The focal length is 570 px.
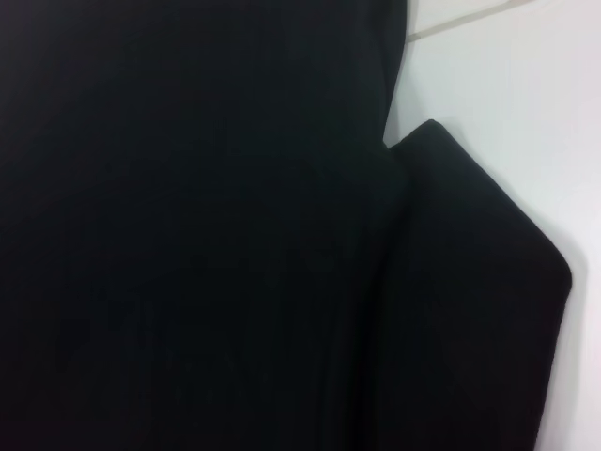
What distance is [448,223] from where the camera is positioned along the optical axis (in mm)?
262

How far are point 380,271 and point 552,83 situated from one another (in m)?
0.118

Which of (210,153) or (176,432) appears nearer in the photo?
(176,432)

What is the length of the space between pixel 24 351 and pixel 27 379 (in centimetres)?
1.7

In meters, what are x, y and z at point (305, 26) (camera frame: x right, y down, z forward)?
(0.000, -0.129, 0.368)

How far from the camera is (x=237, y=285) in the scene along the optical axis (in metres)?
0.302

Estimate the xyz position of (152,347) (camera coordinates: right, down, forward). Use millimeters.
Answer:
(-82, 64, 307)

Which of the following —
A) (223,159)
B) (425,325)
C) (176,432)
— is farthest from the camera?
(223,159)

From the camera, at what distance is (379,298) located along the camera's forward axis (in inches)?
10.48

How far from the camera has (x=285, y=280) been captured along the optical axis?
291 mm

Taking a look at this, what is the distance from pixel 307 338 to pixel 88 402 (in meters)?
0.133

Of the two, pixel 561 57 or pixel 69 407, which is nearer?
pixel 561 57

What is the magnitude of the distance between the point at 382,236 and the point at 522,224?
6.3 cm

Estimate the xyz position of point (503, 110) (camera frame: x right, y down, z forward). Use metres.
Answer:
(0.094, -0.056, 0.273)

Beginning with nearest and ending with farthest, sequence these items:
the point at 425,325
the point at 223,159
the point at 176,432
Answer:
the point at 425,325
the point at 176,432
the point at 223,159

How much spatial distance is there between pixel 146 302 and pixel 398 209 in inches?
5.92

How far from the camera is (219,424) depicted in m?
0.276

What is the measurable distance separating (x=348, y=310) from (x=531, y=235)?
8.7cm

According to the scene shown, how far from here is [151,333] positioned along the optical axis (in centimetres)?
31.1

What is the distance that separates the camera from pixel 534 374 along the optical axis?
0.735ft

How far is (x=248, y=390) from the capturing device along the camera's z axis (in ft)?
0.904

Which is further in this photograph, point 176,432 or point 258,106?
point 258,106

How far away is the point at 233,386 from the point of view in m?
0.280
